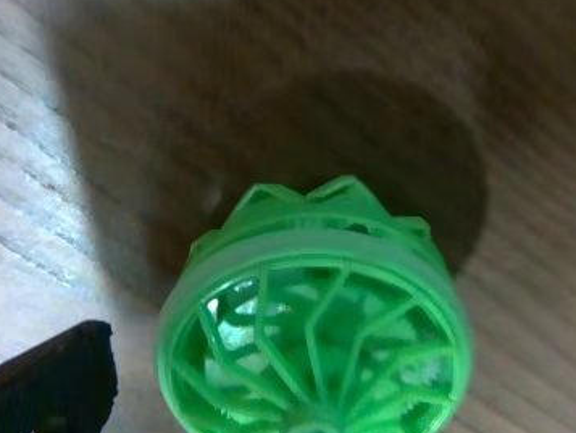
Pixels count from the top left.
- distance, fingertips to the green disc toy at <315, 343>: 1.9 cm
